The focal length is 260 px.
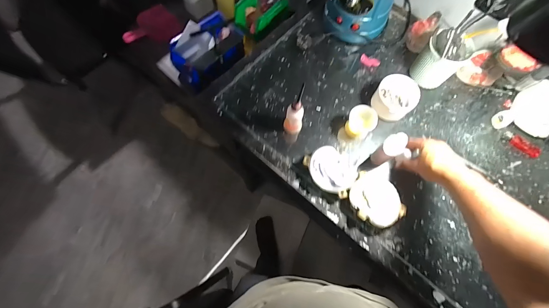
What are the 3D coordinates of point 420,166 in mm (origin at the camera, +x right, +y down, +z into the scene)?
(284, 25, 501)

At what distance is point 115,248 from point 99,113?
0.689 metres

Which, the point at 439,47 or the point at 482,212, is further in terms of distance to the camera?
the point at 439,47

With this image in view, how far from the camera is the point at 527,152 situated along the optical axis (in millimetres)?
611

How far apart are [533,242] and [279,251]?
1.079 m

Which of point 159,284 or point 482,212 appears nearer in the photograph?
point 482,212

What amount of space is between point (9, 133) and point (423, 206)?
5.344 ft

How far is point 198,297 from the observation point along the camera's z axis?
0.922 meters

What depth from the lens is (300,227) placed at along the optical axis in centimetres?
126.7

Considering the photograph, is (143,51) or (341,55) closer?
(341,55)

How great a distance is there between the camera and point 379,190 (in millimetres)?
555

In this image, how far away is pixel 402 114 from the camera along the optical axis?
0.637 metres

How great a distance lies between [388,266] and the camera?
531mm

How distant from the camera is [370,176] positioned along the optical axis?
1.883 feet

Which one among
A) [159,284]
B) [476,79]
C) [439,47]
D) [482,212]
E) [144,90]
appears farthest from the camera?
[144,90]

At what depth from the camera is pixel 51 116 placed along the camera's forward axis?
3.524 ft

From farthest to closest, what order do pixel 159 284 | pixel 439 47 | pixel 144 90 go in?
pixel 144 90, pixel 159 284, pixel 439 47

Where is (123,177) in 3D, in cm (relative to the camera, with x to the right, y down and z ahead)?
(-81.0, 12.6, 136.7)

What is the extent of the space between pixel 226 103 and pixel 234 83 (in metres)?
0.063

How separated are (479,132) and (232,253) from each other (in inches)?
43.57

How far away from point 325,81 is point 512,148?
18.59 inches

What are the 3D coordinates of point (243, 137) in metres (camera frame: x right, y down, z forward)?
(-0.075, -0.040, 0.616)

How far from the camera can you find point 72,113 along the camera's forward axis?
1.131 meters
